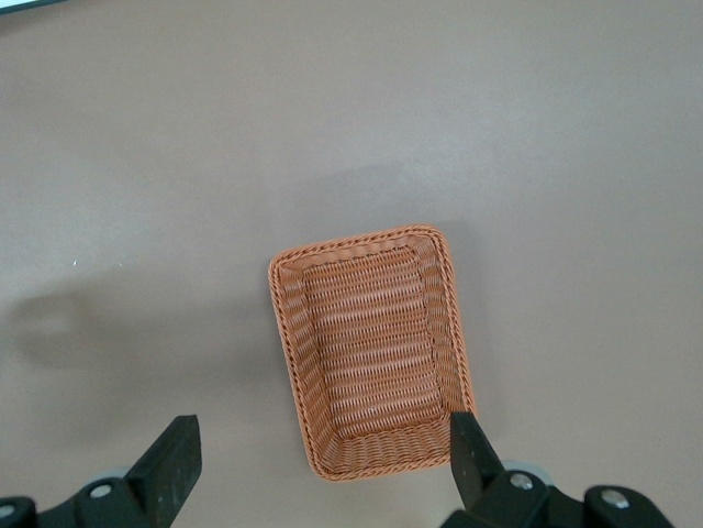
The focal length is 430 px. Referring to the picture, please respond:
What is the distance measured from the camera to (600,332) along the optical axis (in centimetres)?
62.2

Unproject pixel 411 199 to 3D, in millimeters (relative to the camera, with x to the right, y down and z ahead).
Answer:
(82, -94, 609)

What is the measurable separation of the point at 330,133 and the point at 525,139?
0.274 meters

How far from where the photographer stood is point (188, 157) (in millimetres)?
612

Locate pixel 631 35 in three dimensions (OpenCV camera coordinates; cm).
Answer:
(37.3, -31.0, 56.8)

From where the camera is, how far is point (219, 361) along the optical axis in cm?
65.0

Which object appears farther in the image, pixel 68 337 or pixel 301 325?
pixel 68 337

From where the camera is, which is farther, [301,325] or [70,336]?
[70,336]

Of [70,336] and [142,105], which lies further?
[70,336]

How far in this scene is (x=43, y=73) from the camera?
1.985 feet

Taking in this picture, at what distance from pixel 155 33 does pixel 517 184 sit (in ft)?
1.815

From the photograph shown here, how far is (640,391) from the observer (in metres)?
0.631

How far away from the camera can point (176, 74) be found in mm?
598

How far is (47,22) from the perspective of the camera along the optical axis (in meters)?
0.596

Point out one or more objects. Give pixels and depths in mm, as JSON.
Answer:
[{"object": "basket", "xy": [357, 243], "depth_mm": 575}]

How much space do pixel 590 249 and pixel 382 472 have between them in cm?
43.2

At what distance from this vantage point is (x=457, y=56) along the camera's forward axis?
0.580m

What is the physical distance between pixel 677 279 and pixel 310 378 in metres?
0.549
